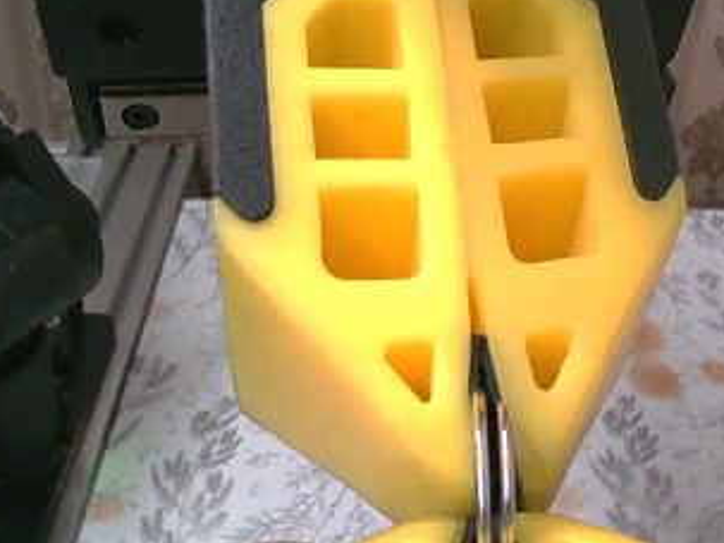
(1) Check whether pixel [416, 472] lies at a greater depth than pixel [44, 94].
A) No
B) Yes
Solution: A)
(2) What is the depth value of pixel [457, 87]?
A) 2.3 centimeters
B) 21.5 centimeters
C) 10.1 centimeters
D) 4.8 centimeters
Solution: C)
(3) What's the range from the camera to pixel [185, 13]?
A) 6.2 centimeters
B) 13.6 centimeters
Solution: B)
